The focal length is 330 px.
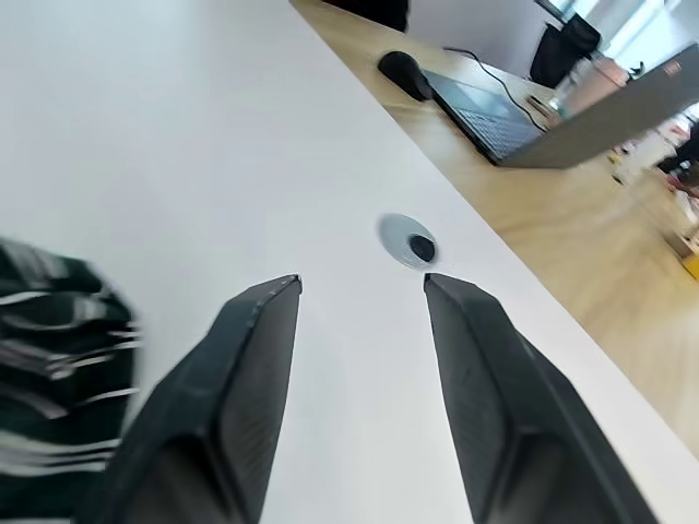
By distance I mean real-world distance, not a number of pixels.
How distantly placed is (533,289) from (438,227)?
113mm

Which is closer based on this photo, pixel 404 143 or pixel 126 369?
pixel 126 369

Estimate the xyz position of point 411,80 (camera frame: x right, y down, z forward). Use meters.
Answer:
(0.085, -0.291, 0.489)

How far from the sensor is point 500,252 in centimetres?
33.9

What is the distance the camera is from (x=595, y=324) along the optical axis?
1.144 ft

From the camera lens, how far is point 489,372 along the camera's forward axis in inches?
2.36

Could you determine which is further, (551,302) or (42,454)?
(551,302)

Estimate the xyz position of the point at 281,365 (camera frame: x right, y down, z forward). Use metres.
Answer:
(-0.018, 0.022, 0.084)

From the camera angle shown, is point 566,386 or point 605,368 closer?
point 566,386

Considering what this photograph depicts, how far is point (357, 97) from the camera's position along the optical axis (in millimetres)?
404

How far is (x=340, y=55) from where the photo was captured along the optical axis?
0.466 m

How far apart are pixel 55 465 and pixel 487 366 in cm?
14.5

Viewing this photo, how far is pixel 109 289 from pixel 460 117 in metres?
0.518

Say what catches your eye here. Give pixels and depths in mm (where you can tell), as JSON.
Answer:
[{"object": "laptop", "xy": [614, 117]}, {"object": "mouse", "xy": [404, 71], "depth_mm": 488}]

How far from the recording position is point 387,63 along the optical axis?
1.613ft

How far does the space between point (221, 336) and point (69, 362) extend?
0.104 metres

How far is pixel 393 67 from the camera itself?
0.490m

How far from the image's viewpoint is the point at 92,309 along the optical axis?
0.449ft
